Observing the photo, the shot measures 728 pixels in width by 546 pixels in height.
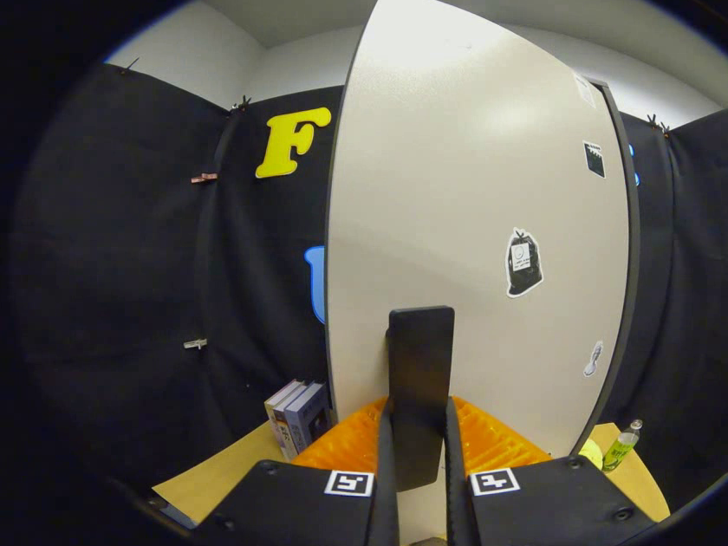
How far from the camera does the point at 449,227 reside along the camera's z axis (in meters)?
0.144

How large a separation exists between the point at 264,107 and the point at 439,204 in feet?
3.789

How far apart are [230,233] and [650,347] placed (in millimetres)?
1549

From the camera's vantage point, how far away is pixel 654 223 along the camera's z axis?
553 mm

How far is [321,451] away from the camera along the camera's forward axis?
0.288 feet

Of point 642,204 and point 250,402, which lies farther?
point 250,402

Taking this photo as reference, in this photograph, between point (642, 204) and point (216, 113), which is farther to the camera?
point (216, 113)

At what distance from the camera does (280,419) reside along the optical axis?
1.685 ft

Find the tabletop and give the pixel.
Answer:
(226, 475)

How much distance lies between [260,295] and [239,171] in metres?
0.520

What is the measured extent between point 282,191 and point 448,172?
84.4cm

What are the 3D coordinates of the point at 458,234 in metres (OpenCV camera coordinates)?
(0.050, -0.024, 0.145)

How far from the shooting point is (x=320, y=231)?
2.811 feet

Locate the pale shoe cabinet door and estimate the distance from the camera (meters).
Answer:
(468, 216), 0.145 meters

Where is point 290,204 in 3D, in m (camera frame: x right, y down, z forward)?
(-0.244, -0.248, 0.877)

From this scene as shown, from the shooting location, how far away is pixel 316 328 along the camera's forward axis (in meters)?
0.858

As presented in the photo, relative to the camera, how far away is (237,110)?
0.926m

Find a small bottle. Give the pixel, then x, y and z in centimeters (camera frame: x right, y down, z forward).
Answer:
(623, 446), at (57.3, 48.3, 31.6)

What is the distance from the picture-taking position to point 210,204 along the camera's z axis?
0.911m

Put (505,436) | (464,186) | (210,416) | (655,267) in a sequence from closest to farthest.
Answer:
1. (505,436)
2. (464,186)
3. (655,267)
4. (210,416)
